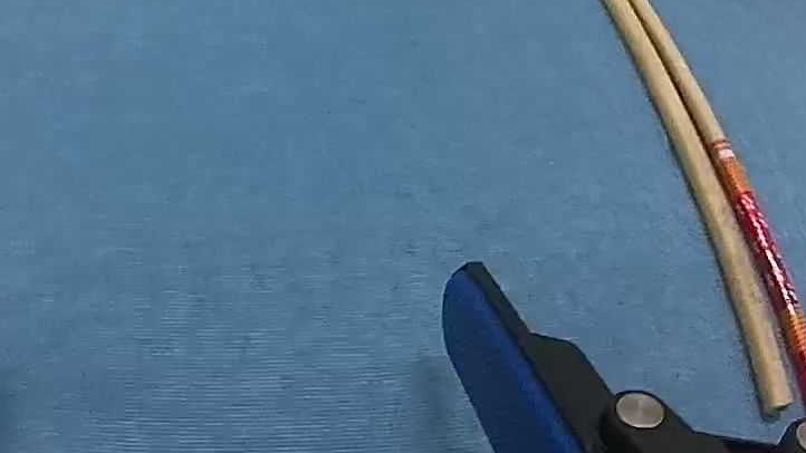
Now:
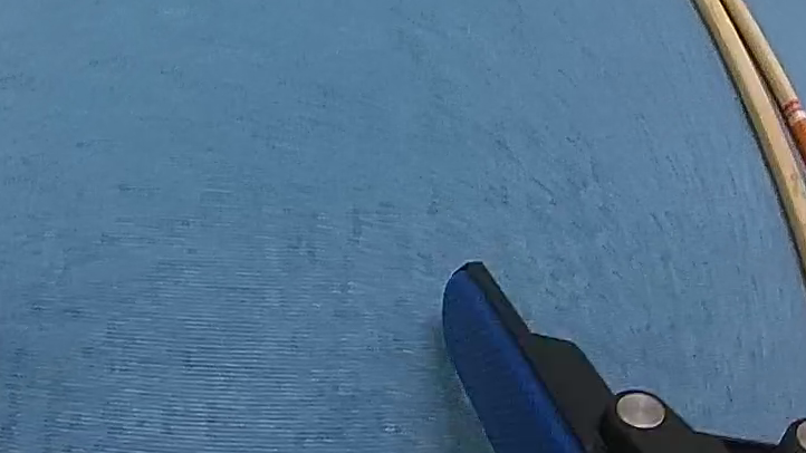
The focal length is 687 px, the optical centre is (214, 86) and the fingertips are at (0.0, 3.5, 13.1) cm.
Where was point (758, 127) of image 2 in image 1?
[685, 163]
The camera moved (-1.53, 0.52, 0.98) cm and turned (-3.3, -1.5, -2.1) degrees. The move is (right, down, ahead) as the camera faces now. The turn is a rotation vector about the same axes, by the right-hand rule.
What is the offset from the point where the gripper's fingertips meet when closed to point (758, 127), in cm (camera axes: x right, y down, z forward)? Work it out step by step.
Same point in image 1: (685, 163)
Lens distortion: too large to triangulate
Depth ≈ 14.4 cm
Right of the camera ≈ 14.9 cm
Down from the camera ≈ 1.1 cm
Offset = (right, down, depth) - fingertips = (14.9, 1.1, 14.4) - (0.0, 3.5, 13.1) = (14.9, -2.4, 1.3) cm
Between the fingers? no
